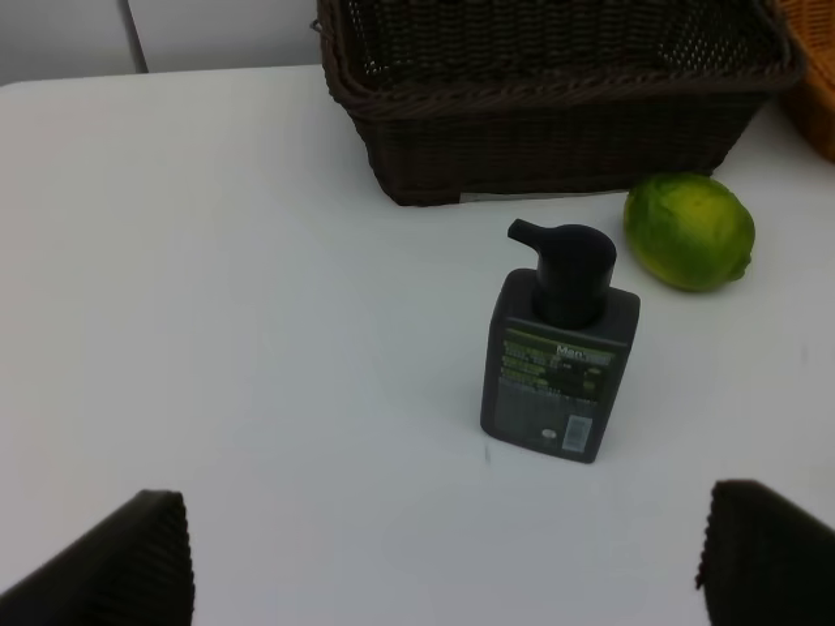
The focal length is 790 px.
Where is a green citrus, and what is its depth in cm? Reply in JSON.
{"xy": [688, 227], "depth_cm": 46.1}
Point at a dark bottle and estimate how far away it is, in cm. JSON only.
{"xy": [564, 326], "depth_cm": 34.6}
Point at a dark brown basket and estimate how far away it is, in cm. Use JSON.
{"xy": [471, 97], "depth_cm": 45.6}
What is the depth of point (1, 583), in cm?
36.8
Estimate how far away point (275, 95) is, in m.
0.616
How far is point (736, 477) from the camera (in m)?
0.409
